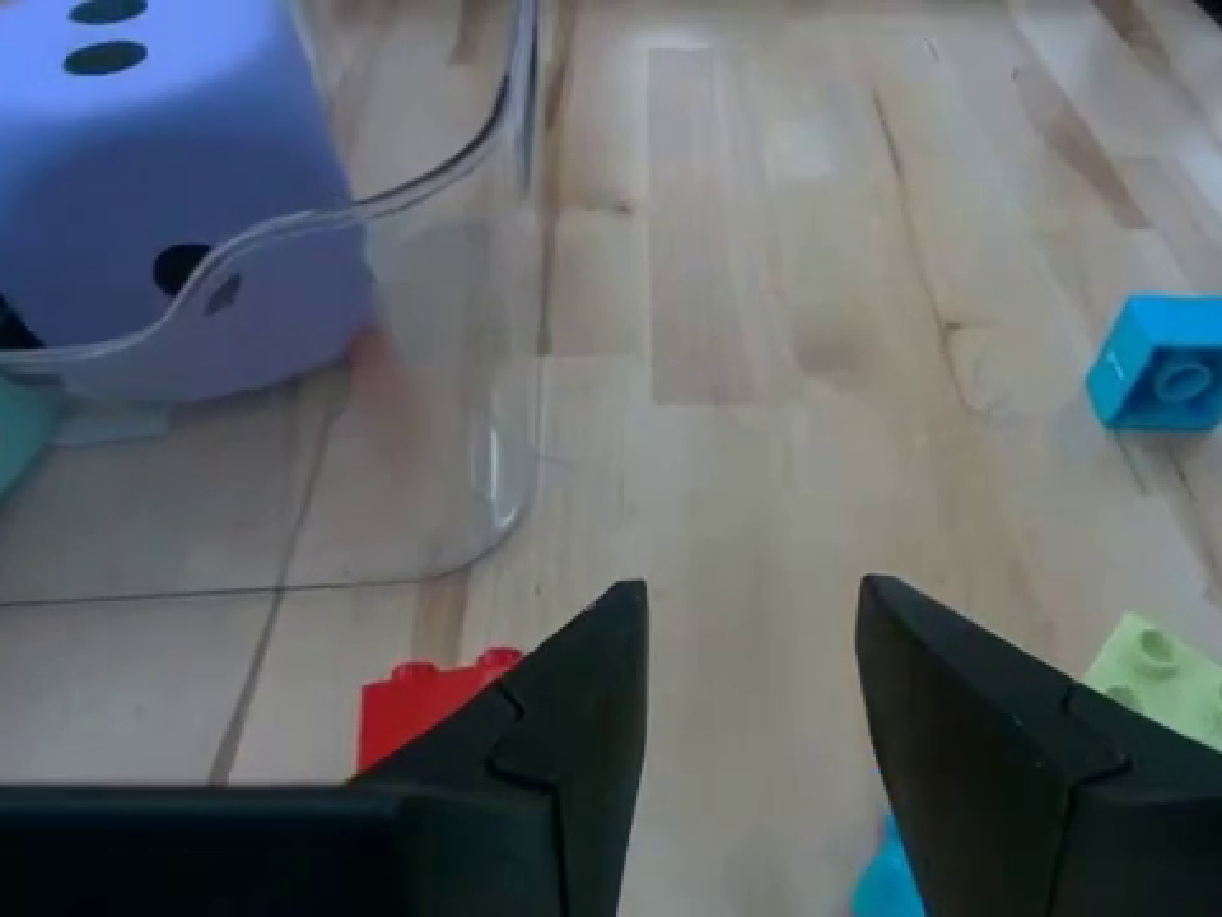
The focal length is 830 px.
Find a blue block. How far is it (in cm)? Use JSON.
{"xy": [1190, 342], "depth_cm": 20.5}
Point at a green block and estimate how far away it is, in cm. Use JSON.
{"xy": [1149, 673], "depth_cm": 16.1}
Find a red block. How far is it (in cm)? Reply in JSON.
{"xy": [426, 691], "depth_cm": 14.6}
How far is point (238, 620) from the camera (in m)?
0.189
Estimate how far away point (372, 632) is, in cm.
18.7
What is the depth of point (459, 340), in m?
0.247
